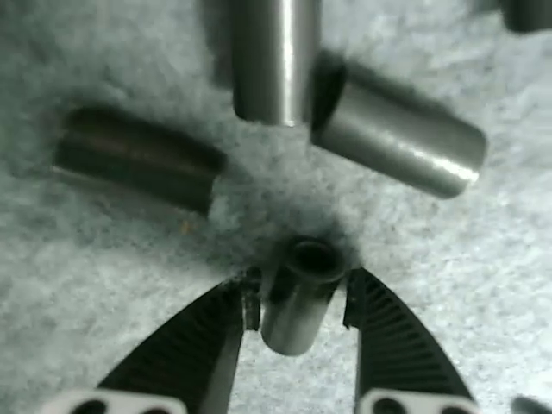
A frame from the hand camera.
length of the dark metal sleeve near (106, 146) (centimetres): 3.1
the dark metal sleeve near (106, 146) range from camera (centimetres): 8.1
